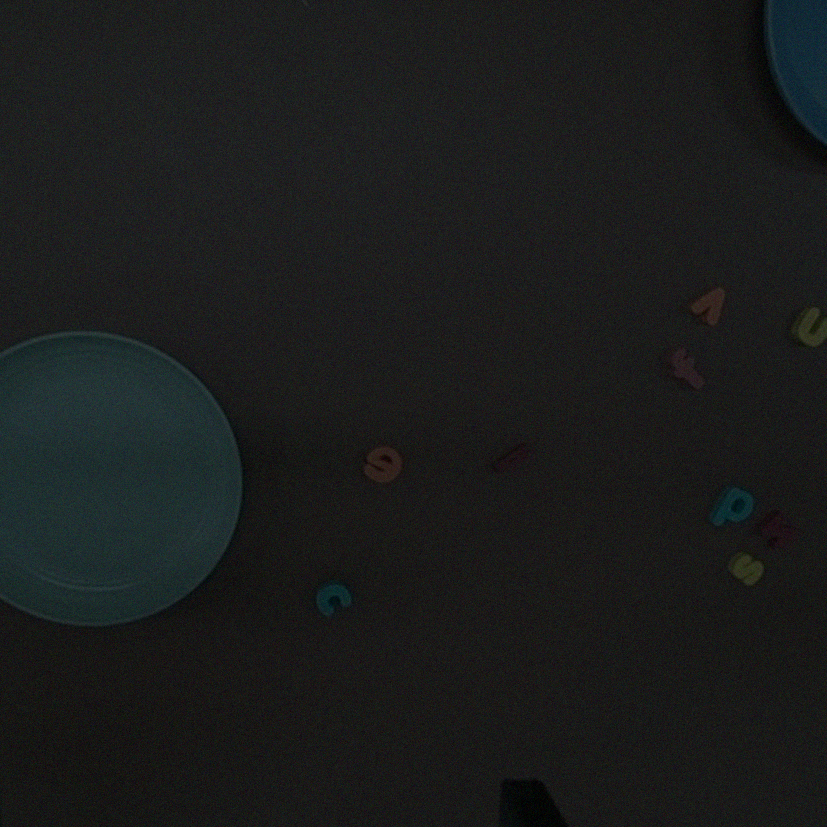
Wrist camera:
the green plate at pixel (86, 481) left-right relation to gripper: left
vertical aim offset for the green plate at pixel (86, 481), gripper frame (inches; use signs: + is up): 1.0
